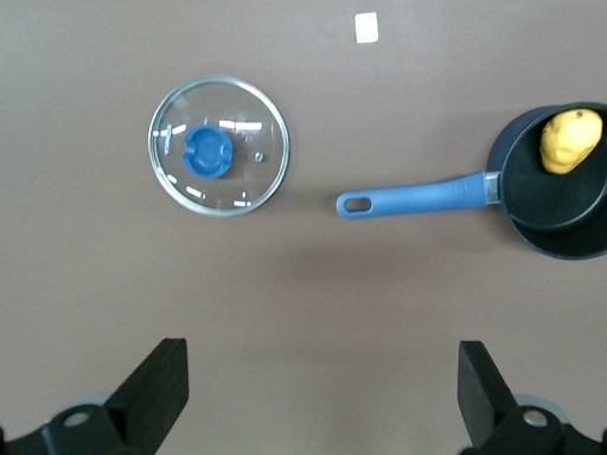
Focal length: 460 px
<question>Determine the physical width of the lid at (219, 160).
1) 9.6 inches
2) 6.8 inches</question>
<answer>2</answer>
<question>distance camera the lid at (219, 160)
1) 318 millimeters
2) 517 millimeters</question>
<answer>2</answer>
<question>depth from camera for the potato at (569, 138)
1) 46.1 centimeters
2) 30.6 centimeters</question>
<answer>1</answer>
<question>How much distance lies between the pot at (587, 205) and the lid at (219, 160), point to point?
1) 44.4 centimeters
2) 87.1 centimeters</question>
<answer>1</answer>
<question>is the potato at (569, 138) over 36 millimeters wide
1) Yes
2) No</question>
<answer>1</answer>
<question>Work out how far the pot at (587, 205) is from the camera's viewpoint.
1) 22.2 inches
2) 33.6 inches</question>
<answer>1</answer>
